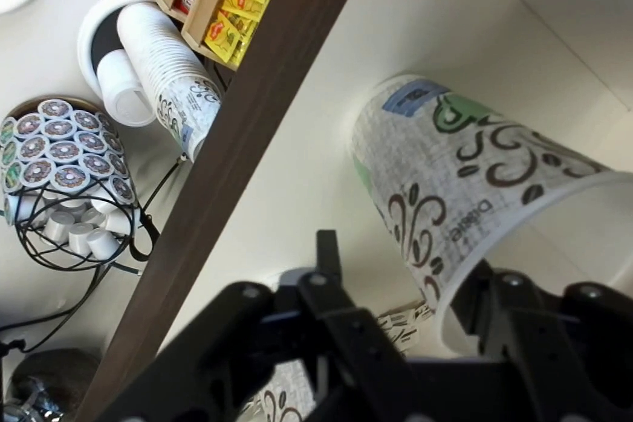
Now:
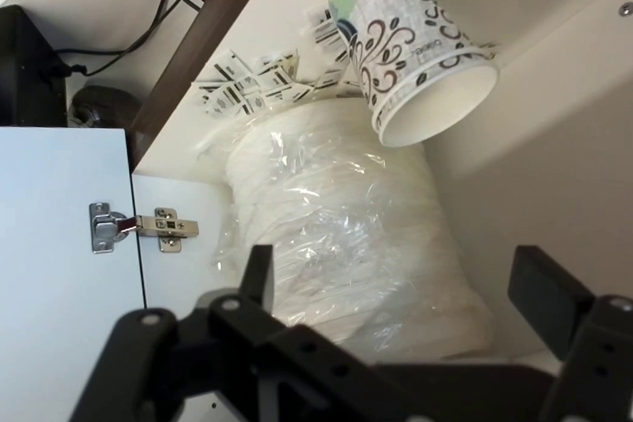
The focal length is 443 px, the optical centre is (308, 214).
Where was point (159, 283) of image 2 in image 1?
out of view
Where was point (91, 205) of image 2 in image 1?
out of view
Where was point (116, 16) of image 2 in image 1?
[54, 283]
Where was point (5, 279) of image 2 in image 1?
out of view
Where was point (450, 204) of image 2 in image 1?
out of view
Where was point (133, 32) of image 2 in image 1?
[76, 291]
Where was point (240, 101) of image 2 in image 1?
out of view
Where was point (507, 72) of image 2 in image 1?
hidden
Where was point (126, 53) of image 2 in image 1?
[68, 314]
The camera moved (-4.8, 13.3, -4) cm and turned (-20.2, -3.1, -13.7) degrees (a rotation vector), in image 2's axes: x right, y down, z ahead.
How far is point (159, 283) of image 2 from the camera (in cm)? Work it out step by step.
Match in image 1: out of view, so can't triangulate
Depth ≈ 46.9 cm
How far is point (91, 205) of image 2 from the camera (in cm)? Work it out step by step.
Match in image 1: out of view, so can't triangulate
Depth ≈ 46.3 cm
